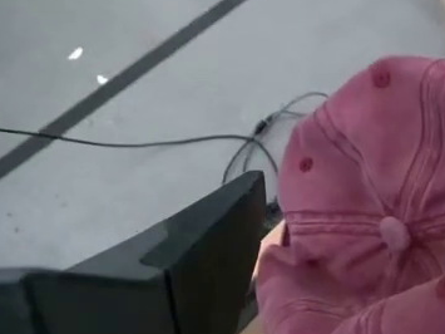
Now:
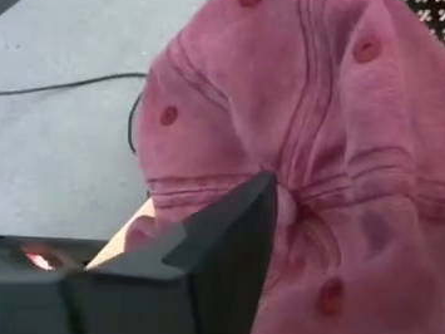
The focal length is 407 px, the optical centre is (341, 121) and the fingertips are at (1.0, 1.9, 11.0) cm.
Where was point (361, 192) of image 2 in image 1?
out of view
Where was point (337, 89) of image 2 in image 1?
out of view
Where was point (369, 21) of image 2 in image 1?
out of view
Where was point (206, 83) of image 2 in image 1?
[344, 141]
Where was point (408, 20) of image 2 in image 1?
out of view
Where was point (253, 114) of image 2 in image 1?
[380, 165]
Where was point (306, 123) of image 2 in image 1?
[420, 174]
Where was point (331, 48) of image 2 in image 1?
[442, 120]
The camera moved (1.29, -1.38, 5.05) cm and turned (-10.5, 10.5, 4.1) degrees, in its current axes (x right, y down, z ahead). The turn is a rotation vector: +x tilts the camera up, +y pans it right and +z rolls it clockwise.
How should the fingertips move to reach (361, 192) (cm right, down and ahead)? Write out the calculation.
Match in image 1: out of view, so can't triangulate
Estimated depth ≈ 10.4 cm
Right of the camera = (x − centre x) × depth ÷ focal length = (361 − 341) × 10.4 ÷ 407 = 0.5 cm
Down from the camera = (y − centre y) × depth ÷ focal length = (192 − 121) × 10.4 ÷ 407 = 1.8 cm
Offset = (right, down, depth) − fingertips = (0.5, 1.8, 10.4) − (1.0, 1.9, 11.0) = (-0.5, -0.1, -0.6) cm
Between the fingers? yes
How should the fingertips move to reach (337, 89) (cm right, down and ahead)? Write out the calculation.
Match in image 1: out of view, so can't triangulate
Estimated depth ≈ 12.7 cm
Right of the camera = (x − centre x) × depth ÷ focal length = (337 − 341) × 12.7 ÷ 407 = -0.1 cm
Down from the camera = (y − centre y) × depth ÷ focal length = (89 − 121) × 12.7 ÷ 407 = -1.0 cm
Offset = (right, down, depth) − fingertips = (-0.1, -1.0, 12.7) − (1.0, 1.9, 11.0) = (-1.1, -2.9, 1.7) cm
Between the fingers? no
